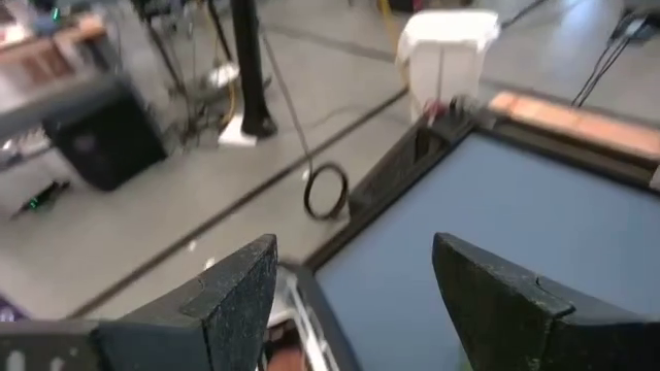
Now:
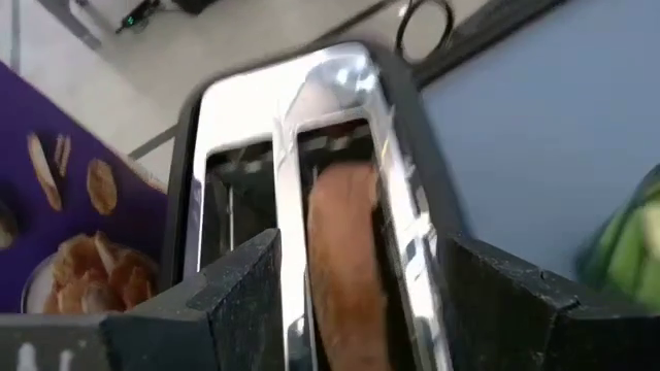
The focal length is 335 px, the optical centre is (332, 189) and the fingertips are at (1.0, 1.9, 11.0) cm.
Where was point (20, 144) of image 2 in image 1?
out of view
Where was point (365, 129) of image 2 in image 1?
[292, 323]
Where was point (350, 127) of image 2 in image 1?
[283, 324]
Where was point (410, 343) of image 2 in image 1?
out of view
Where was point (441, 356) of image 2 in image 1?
out of view
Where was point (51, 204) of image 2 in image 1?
out of view
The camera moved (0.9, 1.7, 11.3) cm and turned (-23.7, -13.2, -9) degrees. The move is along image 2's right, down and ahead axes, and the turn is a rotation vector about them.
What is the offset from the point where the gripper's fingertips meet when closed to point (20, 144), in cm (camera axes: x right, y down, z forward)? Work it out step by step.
In image 1: out of view, so can't triangulate
Depth by eye ~ 13.3 cm
Right of the camera ~ -12.6 cm
Down from the camera ~ -1.8 cm
From the fingertips = (right, down, depth) - fingertips = (-12.6, -1.8, 13.3) - (1.0, 1.9, 11.0) = (-13.6, -3.7, 2.3) cm
Would closing now pinch that exact spot? no
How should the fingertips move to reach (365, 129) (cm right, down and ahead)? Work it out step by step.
In image 1: (292, 323)
Lens distortion: too large to triangulate
Depth by eye ~ 14.0 cm
Right of the camera = (x - centre x) * depth / focal length = (365 - 332) * 14.0 / 335 = 1.4 cm
Down from the camera = (y - centre y) * depth / focal length = (129 - 189) * 14.0 / 335 = -2.5 cm
From the fingertips = (right, down, depth) - fingertips = (1.4, -2.5, 14.0) - (1.0, 1.9, 11.0) = (0.4, -4.4, 3.0) cm
Would closing now pinch that exact spot? no
